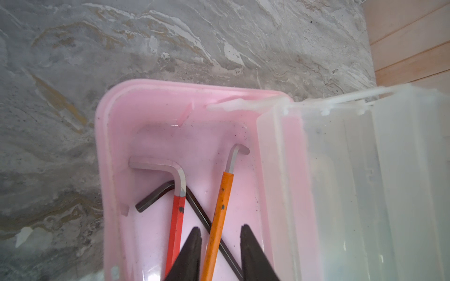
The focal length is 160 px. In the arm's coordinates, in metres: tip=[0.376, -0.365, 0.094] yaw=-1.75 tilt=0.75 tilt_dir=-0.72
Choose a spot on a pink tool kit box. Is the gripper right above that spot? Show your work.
Pink tool kit box: at (102, 146)
Going straight down, the gripper lands at: (187, 210)
Offset right in the picture ≈ -0.063 m
Offset up in the picture ≈ 0.049 m
Picture right, in the arm's axes = (cos(yaw), sin(yaw)) = (cos(-1.75), sin(-1.75)) = (-0.178, -0.984)
Picture up, in the arm's axes = (-sin(yaw), cos(yaw)) = (0.984, -0.178)
Move = offset right * picture right + offset up * picture up = -0.063 * (-0.178, -0.984) + 0.049 * (0.984, -0.178) = (0.059, 0.053) m
New position = tip + move = (0.376, -0.365) + (0.059, 0.053) = (0.435, -0.312) m
Distance to move = sqrt(0.059^2 + 0.053^2) = 0.079 m
Lined up (within 0.02 m)? 0.079 >= 0.02, so no
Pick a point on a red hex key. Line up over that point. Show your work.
Red hex key: at (177, 219)
Going straight down, the gripper lands at: (187, 210)
Offset right in the picture ≈ -0.013 m
Offset up in the picture ≈ -0.002 m
Picture right, in the arm's axes = (cos(yaw), sin(yaw)) = (cos(-1.75), sin(-1.75)) = (-0.178, -0.984)
Picture up, in the arm's axes = (-sin(yaw), cos(yaw)) = (0.984, -0.178)
Move = offset right * picture right + offset up * picture up = -0.013 * (-0.178, -0.984) + (-0.002) * (0.984, -0.178) = (0.000, 0.013) m
New position = tip + move = (0.376, -0.365) + (0.000, 0.013) = (0.376, -0.352) m
Distance to move = sqrt(0.000^2 + 0.013^2) = 0.013 m
Lined up already (within 0.02 m)? 0.013 < 0.02, so yes
